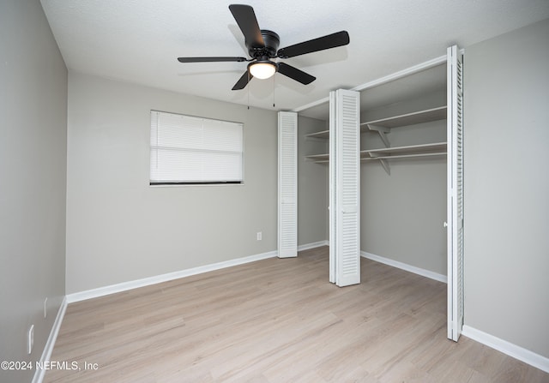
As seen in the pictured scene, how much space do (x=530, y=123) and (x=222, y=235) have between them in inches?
136

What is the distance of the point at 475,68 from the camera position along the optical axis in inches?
82.3

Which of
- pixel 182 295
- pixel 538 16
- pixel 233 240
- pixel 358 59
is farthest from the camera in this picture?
pixel 233 240

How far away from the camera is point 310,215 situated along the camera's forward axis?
475cm

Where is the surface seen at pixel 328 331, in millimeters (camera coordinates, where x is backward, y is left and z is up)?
(-2191, -472, -1230)

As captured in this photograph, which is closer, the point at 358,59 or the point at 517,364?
the point at 517,364

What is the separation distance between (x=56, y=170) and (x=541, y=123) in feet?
12.7

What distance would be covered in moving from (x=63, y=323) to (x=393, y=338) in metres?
2.93

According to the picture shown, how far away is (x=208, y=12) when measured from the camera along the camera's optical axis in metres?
1.73

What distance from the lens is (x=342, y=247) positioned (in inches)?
121

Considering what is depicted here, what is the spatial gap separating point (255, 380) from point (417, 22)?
2778mm

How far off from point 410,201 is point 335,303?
1.97 metres

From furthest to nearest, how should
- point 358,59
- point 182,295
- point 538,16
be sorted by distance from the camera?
1. point 182,295
2. point 358,59
3. point 538,16

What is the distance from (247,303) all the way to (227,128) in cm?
246

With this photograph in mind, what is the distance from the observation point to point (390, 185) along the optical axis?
3906 mm

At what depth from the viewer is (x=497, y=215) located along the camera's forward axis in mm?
1985

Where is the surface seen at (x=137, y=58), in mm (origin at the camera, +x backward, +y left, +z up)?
(-2396, 1316, 1279)

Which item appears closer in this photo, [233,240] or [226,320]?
[226,320]

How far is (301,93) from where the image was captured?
3.38 metres

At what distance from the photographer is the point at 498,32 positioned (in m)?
1.93

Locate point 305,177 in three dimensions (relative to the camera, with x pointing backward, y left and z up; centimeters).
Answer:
(-467, -59, 26)

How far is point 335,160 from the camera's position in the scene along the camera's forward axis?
3098mm

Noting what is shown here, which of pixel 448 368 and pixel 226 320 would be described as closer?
pixel 448 368
